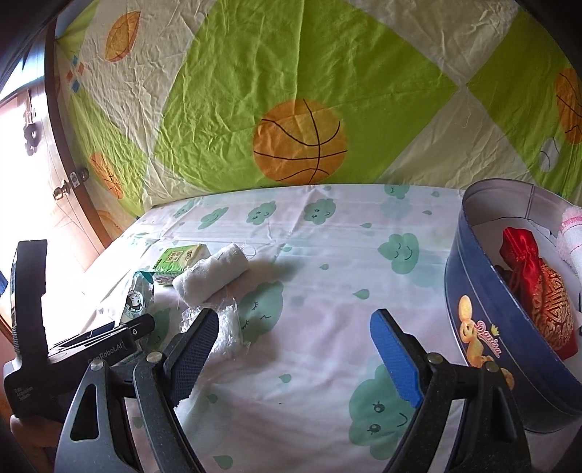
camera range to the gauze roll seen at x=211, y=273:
20.3 centimetres
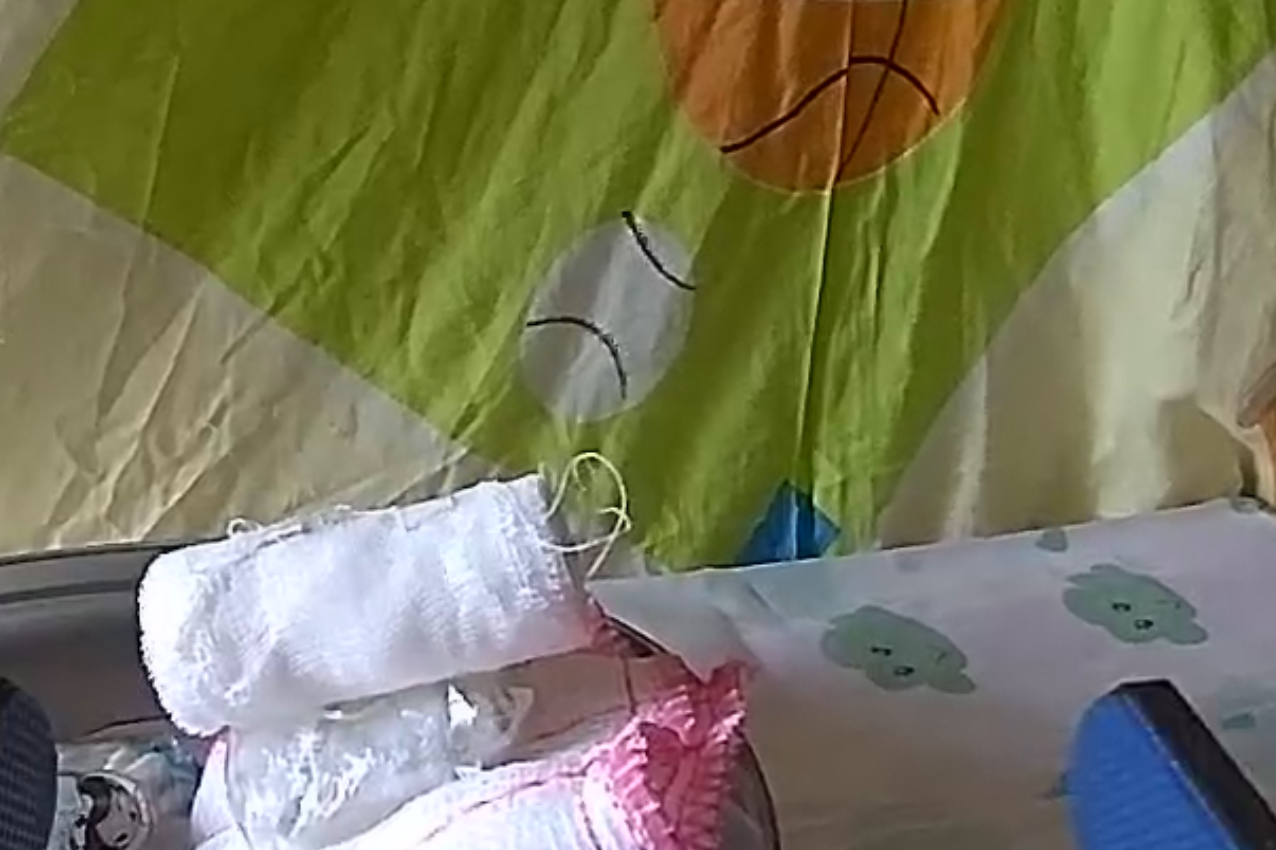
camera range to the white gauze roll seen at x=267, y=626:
21.7 centimetres
